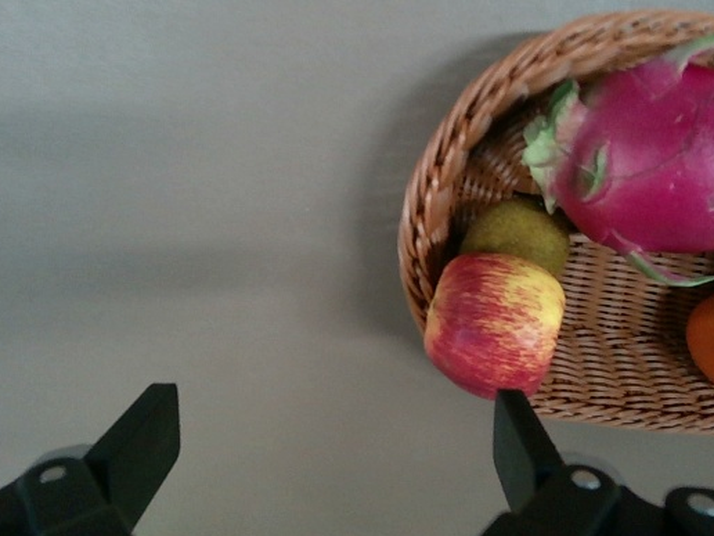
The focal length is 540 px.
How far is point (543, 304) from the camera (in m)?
0.247
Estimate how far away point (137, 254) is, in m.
0.358
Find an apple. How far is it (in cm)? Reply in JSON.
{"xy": [494, 320], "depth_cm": 24.5}
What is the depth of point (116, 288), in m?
0.365
